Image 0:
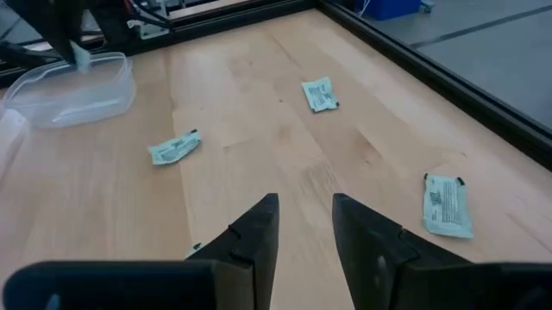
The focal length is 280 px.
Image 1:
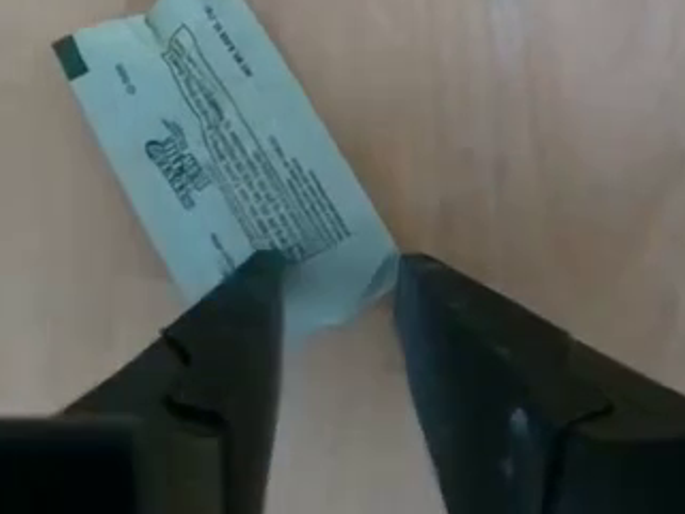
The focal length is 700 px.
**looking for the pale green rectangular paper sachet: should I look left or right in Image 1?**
left

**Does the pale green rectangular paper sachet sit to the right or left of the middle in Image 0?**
right

